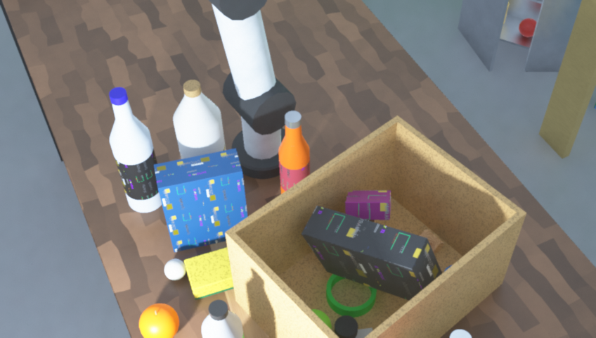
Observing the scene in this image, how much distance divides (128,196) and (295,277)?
1.235 ft

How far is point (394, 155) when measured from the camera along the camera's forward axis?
1.485m

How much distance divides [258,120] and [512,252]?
52.7 cm

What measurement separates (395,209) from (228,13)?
21.61 inches

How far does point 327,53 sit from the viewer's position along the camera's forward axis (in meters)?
1.870

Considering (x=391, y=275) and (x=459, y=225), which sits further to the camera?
(x=459, y=225)

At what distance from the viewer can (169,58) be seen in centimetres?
187.0

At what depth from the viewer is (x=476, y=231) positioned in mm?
1399

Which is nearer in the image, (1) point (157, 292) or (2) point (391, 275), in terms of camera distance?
(2) point (391, 275)

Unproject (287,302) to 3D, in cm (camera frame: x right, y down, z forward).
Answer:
(-1.6, 20.8, 119.9)

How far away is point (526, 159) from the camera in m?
2.841

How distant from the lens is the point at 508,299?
1.422 meters

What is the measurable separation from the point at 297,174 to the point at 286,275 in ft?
0.643

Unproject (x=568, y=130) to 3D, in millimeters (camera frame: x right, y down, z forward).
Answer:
(963, -136, 2741)

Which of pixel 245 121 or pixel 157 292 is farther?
pixel 245 121

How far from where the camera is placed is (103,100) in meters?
1.781

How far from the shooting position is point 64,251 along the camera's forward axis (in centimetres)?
261.8

